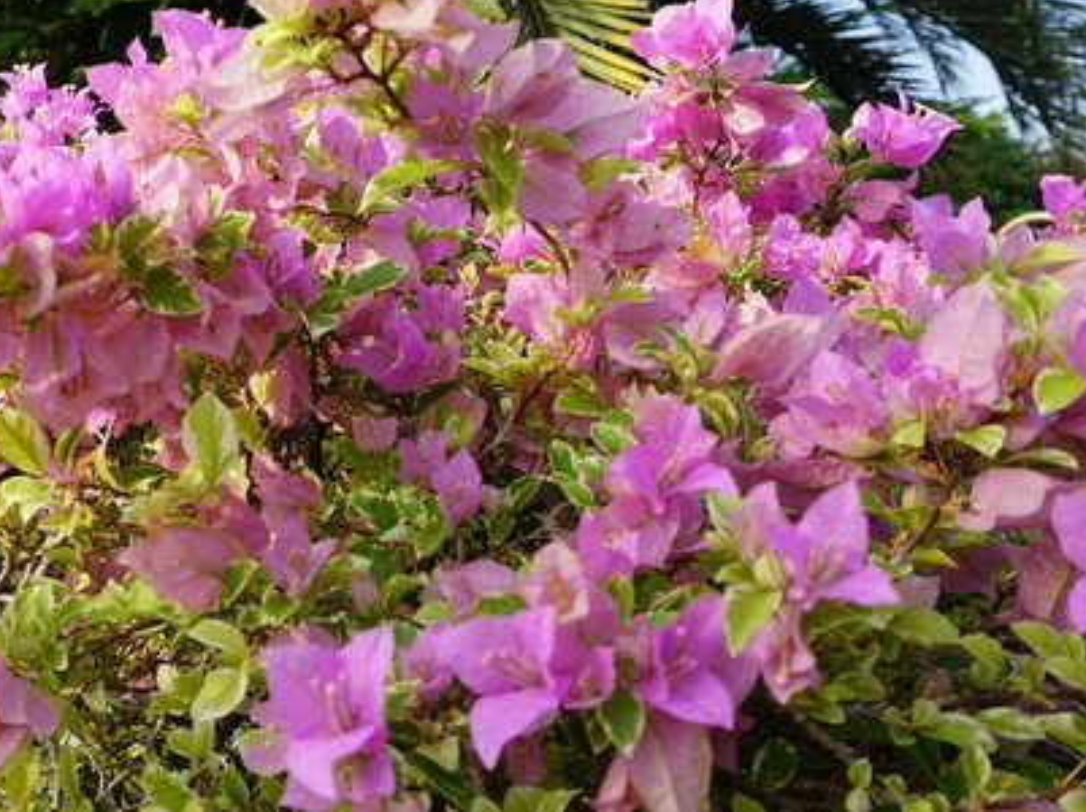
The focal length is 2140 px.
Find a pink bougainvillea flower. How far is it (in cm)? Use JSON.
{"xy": [507, 678], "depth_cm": 62.6}
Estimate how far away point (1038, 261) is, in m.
0.79
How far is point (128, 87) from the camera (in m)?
0.84
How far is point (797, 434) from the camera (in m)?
0.73
